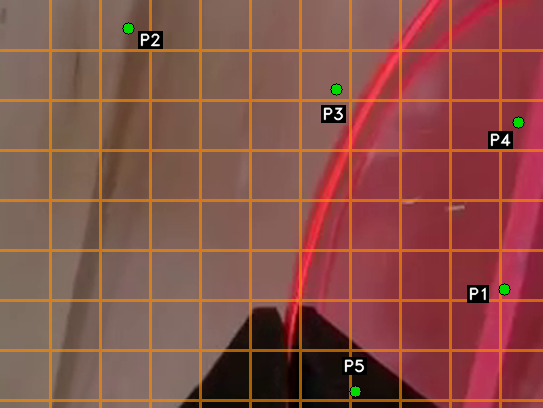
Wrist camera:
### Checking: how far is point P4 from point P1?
about 1.8 inches

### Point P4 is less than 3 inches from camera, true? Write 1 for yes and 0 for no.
0

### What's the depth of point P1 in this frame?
about 7.1 inches

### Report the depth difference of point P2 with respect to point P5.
about 2.6 inches

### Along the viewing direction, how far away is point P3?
about 6.1 inches

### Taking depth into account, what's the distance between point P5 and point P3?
about 3.8 inches

